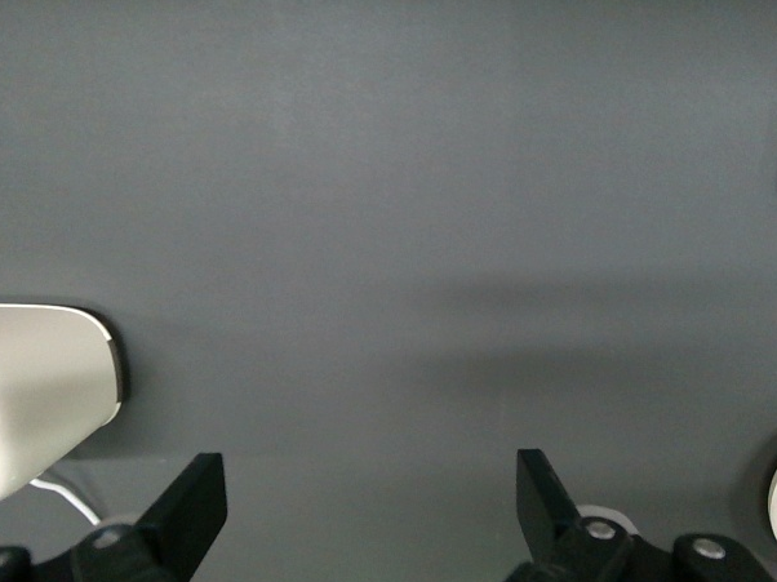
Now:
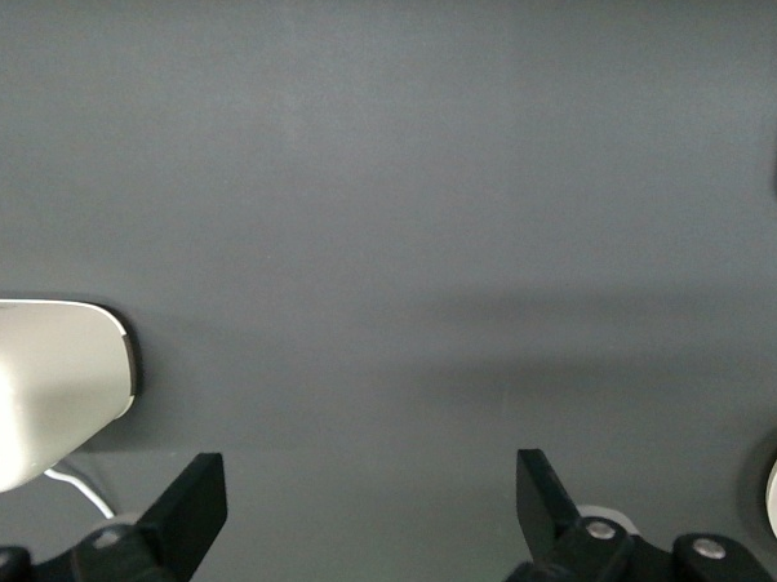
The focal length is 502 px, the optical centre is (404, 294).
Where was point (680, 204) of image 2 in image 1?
[684, 204]
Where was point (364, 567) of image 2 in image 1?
[359, 574]
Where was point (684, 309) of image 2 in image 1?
[687, 311]
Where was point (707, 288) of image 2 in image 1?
[711, 290]
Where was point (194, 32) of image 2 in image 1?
[178, 25]
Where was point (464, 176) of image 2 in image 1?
[460, 175]
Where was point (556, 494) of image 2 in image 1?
on the gripper
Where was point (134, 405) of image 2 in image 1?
[121, 412]
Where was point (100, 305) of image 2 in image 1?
[83, 309]
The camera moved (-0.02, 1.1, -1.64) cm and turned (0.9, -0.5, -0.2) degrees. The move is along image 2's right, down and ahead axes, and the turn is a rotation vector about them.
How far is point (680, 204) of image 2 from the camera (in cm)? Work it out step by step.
Same point in image 1: (684, 204)
Lens distortion: small
Without the rotation = (684, 204) rotated by (-0.9, 0.5, 0.2) degrees = (689, 213)
Disparity in x = 689 - 680 = 9 px, too small to triangulate
Depth ~ 48.6 cm
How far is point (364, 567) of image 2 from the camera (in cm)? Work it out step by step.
Same point in image 1: (359, 574)
Lens distortion: small
Without the rotation = (359, 574) rotated by (-0.9, 0.5, 0.2) degrees = (362, 584)
Disparity in y = 584 - 567 = 17 px
Pixels from centre = 584 - 294 = 290 px
Depth = (focal length * move down - pixels from centre * move ahead) / disparity = (502 * 1.1 - 290 * (-1.64)) / 17 = (552.2 - (-475.6)) / 17 = 1027.8 / 17 = 60.5 cm
